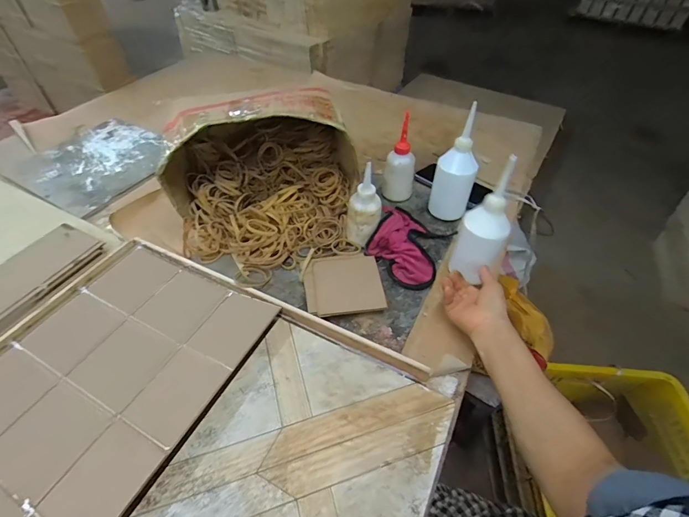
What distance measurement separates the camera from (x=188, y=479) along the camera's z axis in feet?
1.312

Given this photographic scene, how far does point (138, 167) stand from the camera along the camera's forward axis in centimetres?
81.6

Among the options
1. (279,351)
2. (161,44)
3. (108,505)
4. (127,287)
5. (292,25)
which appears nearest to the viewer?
(108,505)

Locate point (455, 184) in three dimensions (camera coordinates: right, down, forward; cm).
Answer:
(19.8, -13.3, 62.6)

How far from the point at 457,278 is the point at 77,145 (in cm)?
94.8

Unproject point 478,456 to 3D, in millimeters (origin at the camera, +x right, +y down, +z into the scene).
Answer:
(377, 556, 981)

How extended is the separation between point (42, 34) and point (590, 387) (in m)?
1.887

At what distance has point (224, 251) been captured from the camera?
0.625m

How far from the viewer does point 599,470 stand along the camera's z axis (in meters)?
0.362

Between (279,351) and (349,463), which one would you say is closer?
(349,463)

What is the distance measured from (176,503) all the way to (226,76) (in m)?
1.170

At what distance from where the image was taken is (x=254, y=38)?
191.1 cm

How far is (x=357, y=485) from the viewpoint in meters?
0.391

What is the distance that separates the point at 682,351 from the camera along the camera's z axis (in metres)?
1.313

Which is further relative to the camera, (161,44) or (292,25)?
(161,44)

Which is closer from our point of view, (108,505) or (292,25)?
(108,505)

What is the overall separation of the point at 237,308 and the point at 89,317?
225 millimetres

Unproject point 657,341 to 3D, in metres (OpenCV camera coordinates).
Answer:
(1.198, 0.316, 1.337)

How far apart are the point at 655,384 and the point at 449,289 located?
76.5 cm

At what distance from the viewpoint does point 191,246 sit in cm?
60.8

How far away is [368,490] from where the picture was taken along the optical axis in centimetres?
39.2

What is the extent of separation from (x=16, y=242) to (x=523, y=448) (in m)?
0.898

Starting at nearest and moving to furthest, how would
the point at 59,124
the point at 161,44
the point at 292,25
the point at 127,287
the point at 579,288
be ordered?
the point at 127,287, the point at 59,124, the point at 579,288, the point at 292,25, the point at 161,44
